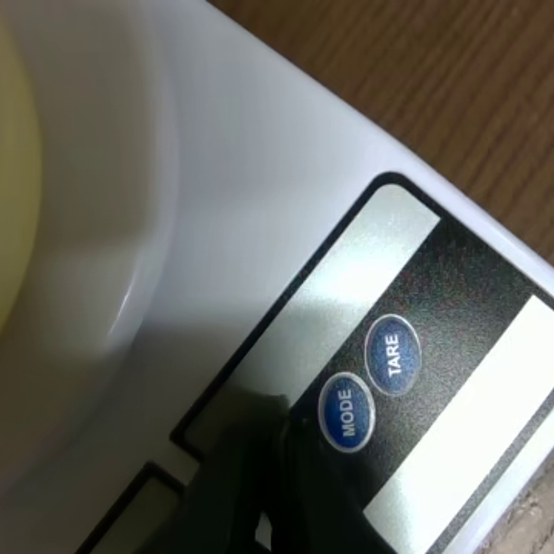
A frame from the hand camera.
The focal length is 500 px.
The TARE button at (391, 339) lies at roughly 9.7 centimeters from the camera.
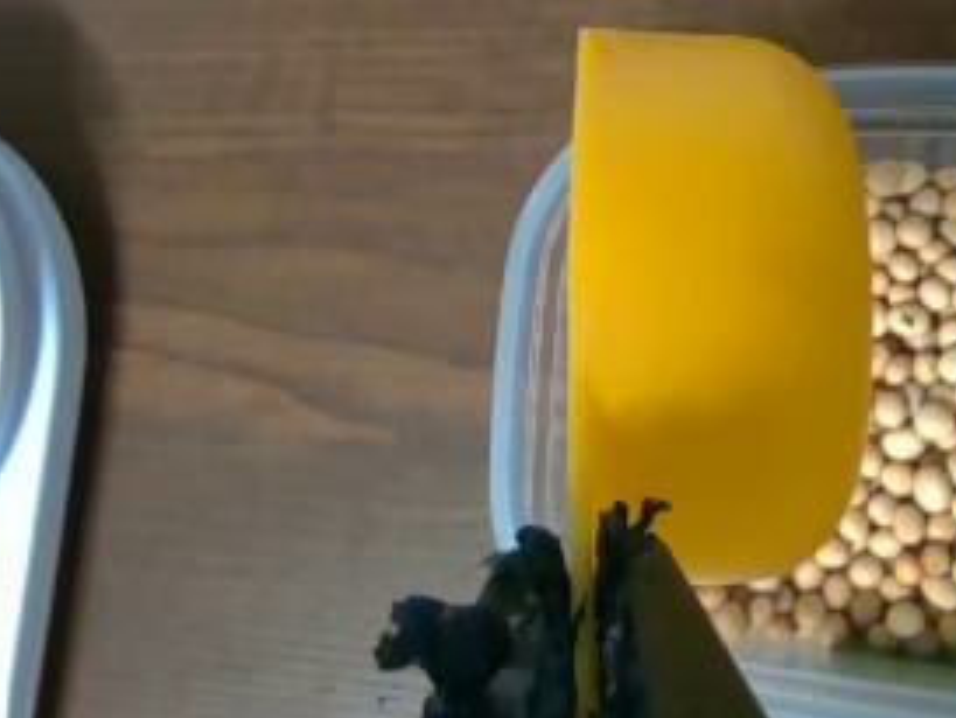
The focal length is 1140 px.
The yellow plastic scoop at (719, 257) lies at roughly 11.1 centimeters from the camera.
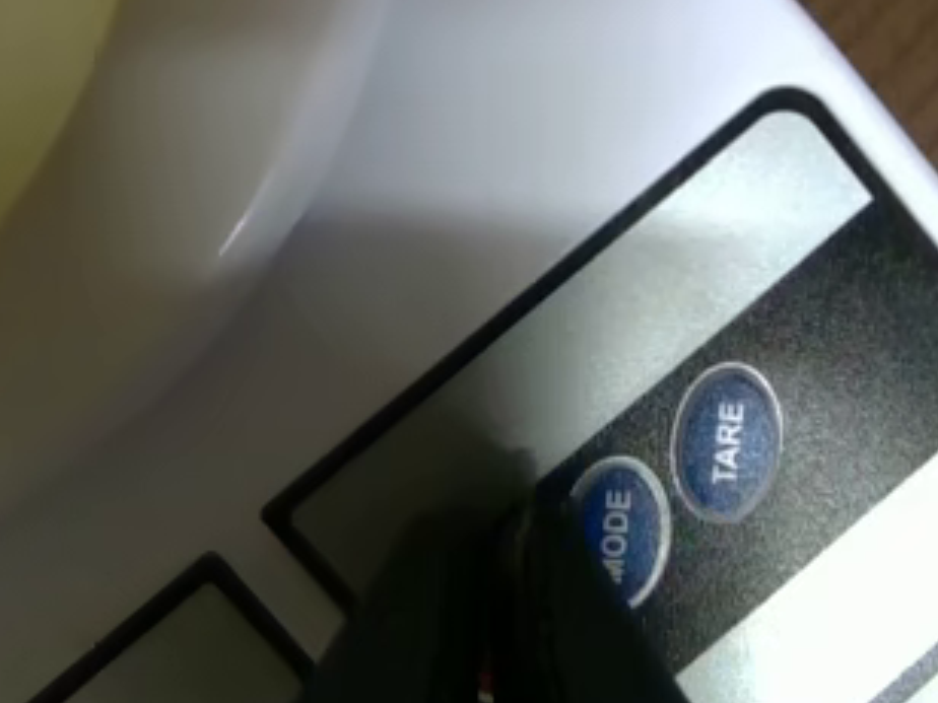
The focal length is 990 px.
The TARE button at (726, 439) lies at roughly 9.7 centimeters from the camera.
